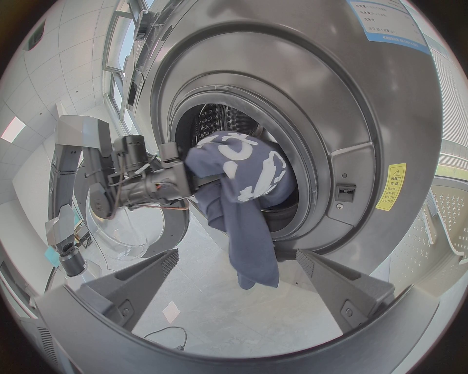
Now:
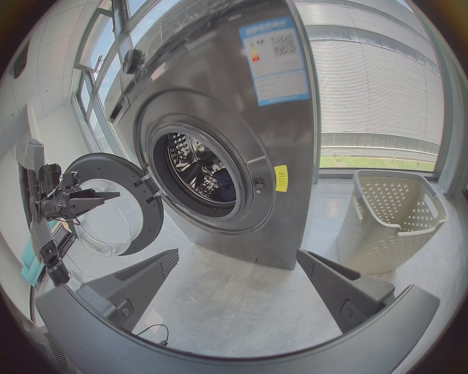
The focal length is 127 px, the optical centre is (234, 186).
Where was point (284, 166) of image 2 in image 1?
[403, 166]
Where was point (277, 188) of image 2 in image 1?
[379, 205]
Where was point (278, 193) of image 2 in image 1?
[377, 212]
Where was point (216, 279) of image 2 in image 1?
[243, 296]
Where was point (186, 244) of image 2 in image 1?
[213, 249]
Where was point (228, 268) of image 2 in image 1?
[259, 286]
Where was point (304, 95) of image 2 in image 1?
moved
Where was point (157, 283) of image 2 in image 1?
on the gripper
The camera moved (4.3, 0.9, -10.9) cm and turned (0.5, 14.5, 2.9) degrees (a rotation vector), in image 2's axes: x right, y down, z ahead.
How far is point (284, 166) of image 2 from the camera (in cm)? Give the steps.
Match in image 1: (403, 166)
Lens distortion: too large to triangulate
Depth ~ 19.7 cm
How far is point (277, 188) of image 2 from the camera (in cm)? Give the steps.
Match in image 1: (379, 205)
Lens distortion: too large to triangulate
Depth ~ 22.9 cm
